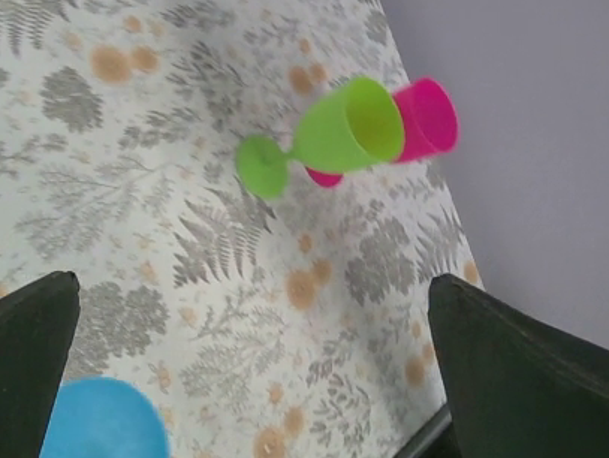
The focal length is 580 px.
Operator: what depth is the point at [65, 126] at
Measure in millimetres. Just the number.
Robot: 507
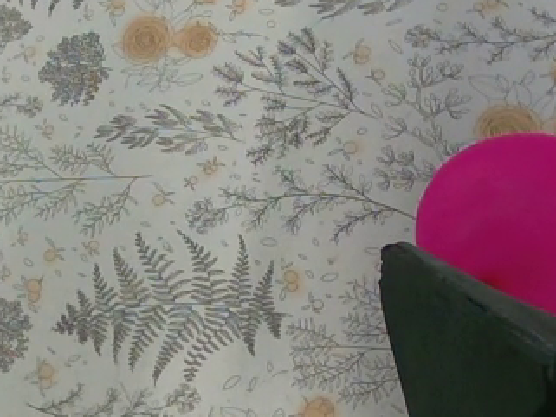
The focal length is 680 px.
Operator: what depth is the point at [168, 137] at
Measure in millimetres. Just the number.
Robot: 481
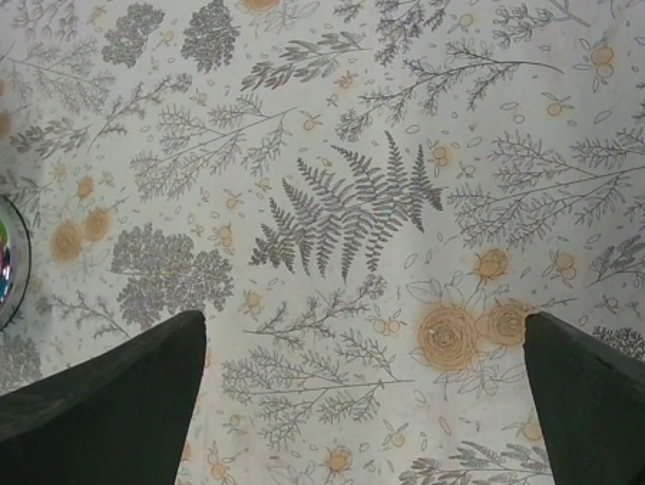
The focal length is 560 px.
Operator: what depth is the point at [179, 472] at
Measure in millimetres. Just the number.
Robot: 454
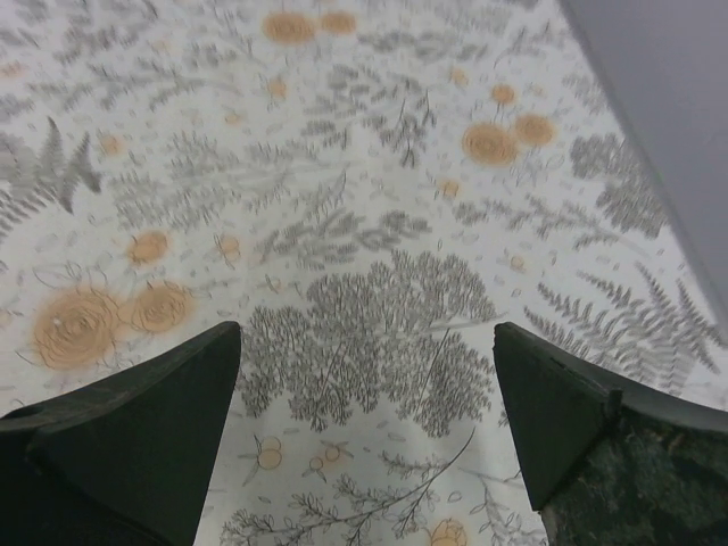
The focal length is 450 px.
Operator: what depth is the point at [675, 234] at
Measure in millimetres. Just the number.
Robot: 302
